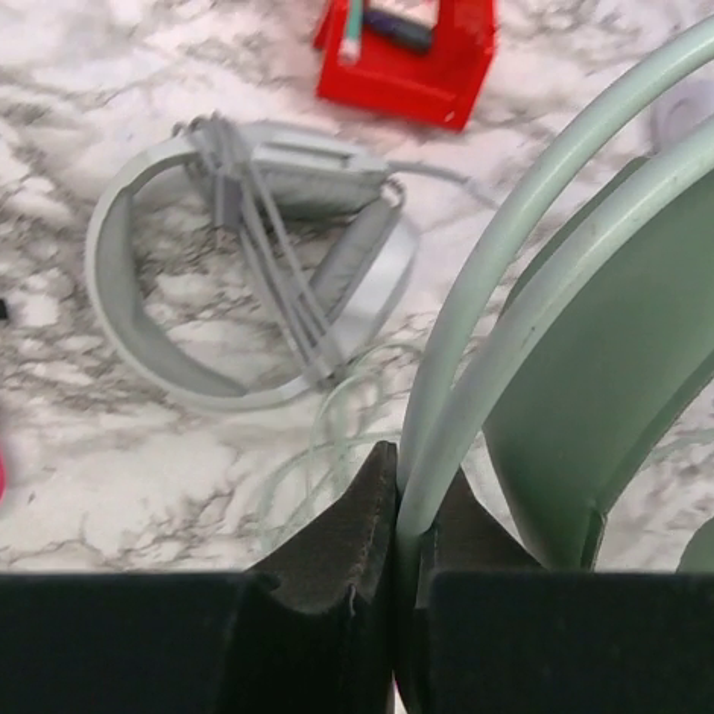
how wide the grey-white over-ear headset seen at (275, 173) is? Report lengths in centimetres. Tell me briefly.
About 17.3 centimeters, judging by the image.
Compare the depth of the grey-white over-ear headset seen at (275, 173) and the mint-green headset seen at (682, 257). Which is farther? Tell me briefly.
The more distant is the grey-white over-ear headset.
